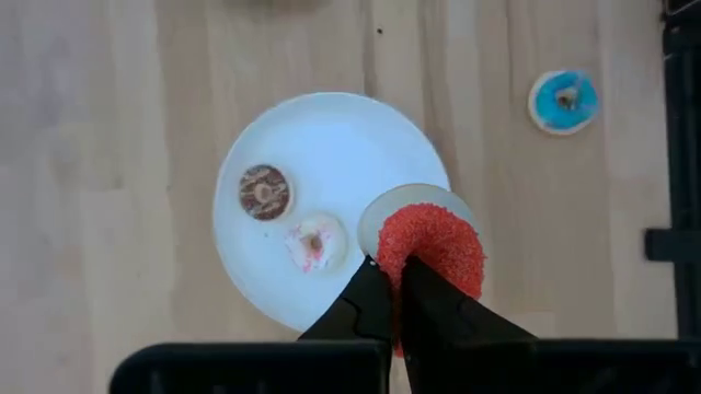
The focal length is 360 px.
Q: I want to know how far the spot at pixel (570, 284) is from the camera.
A: 28.7 cm
Q: closest to cam between the spot at pixel (654, 313) and the spot at pixel (76, 177)?
A: the spot at pixel (654, 313)
Q: i need the depth for the spot at pixel (628, 203)
A: 27.7 cm
